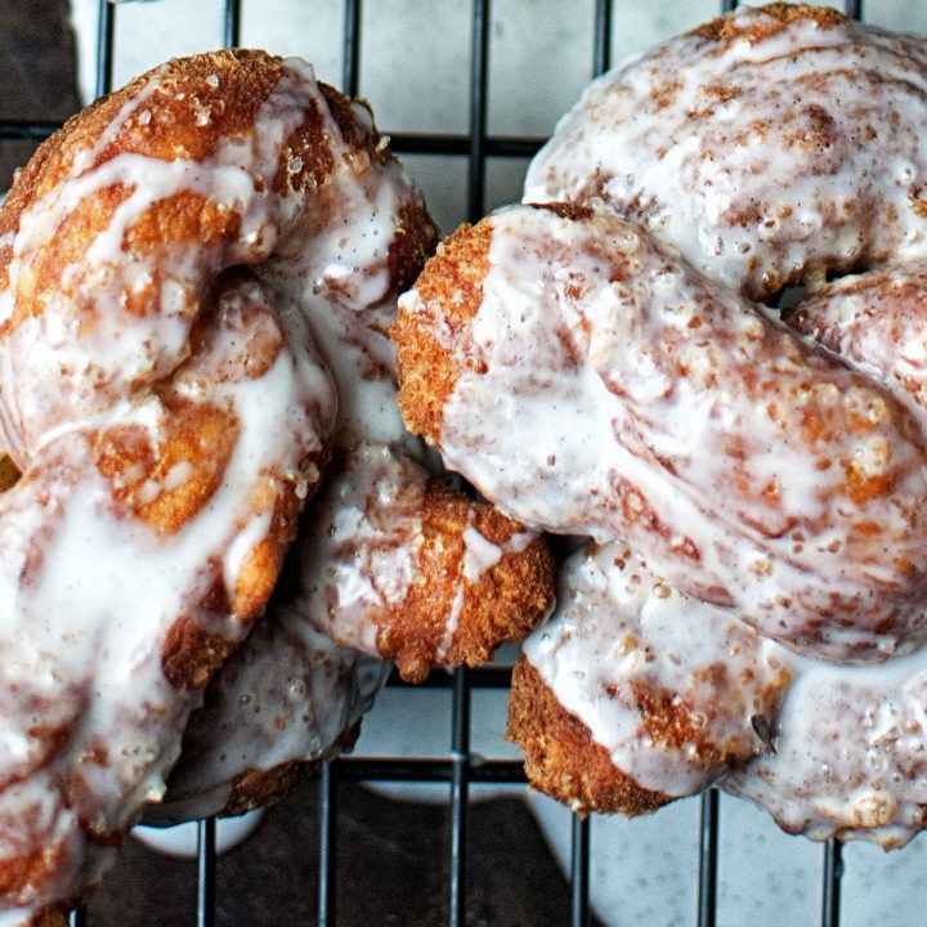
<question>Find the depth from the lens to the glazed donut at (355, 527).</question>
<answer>Approx. 9.1 inches.</answer>
